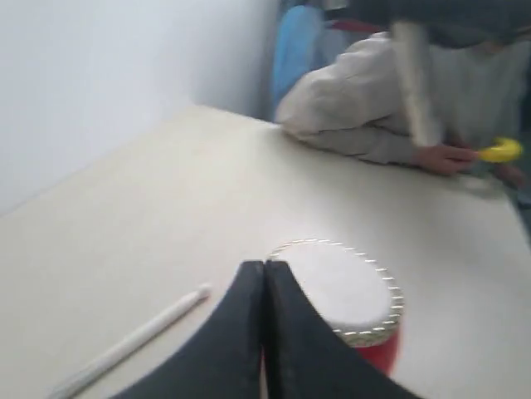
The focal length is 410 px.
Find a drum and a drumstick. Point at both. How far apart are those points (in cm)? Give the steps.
Drum: pixel (353, 291), depth ≈ 35.3 cm
Drumstick: pixel (72, 386), depth ≈ 35.0 cm
Offset in the image plane ≈ 25.2 cm
Depth offset = 35.3 − 35.0 = 0.3 cm
Total distance = √(offset in the image plane² + depth offset²) = √(25.2² + 0.3²) = 25.2 cm
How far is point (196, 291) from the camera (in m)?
0.46
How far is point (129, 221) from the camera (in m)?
0.56
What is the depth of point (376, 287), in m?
0.36
